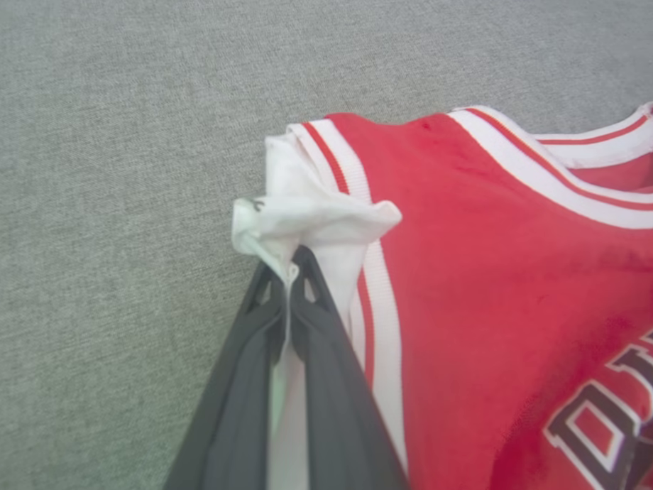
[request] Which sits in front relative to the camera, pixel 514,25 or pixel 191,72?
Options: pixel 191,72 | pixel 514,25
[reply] pixel 191,72
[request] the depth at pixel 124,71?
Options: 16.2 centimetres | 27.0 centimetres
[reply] 16.2 centimetres
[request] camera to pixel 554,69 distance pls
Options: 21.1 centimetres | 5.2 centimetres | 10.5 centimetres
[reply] 21.1 centimetres
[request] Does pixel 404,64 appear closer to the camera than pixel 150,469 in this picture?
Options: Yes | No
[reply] No
